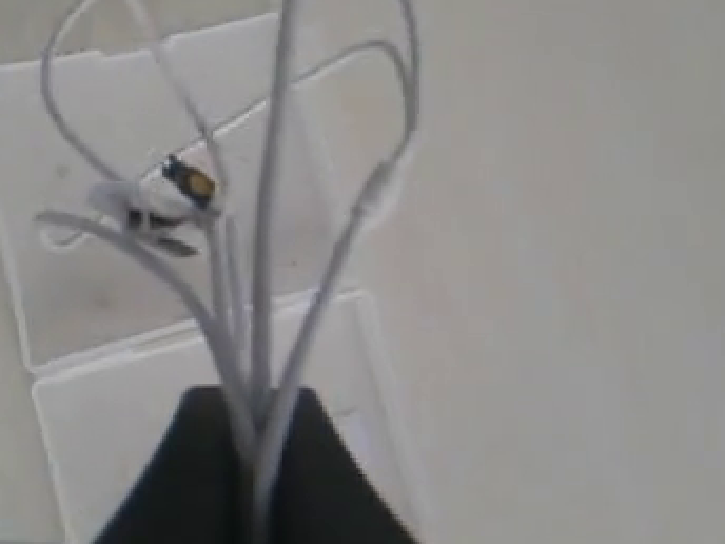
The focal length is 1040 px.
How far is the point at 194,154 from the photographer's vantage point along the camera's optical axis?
33.6 centimetres

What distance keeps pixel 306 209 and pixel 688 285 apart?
0.482 feet

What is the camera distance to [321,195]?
34.9cm

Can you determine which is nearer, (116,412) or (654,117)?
(116,412)

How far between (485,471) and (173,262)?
0.12 meters

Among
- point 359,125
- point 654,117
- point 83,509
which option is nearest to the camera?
point 83,509

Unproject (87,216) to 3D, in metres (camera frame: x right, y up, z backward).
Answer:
(-0.087, 0.017, -0.324)

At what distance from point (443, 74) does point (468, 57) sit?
0.039ft

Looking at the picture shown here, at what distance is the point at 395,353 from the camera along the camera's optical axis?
353 mm

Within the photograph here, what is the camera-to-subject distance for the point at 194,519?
88mm

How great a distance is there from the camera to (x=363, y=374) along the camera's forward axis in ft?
1.14

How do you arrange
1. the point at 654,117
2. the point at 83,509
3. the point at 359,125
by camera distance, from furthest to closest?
the point at 654,117 > the point at 359,125 > the point at 83,509

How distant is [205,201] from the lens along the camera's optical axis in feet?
1.09

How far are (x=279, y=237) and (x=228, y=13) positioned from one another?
0.08 metres

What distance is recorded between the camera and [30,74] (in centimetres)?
32.2

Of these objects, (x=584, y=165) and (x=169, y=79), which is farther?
(x=584, y=165)

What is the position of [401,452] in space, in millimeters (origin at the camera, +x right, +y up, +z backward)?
(12, -58, -351)

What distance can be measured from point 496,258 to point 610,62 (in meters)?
0.09

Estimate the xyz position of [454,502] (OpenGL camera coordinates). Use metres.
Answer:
(0.029, -0.075, -0.356)

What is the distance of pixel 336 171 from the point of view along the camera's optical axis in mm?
352

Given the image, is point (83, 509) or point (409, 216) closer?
point (83, 509)

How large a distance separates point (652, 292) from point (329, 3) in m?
0.16

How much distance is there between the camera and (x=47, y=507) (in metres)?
0.31
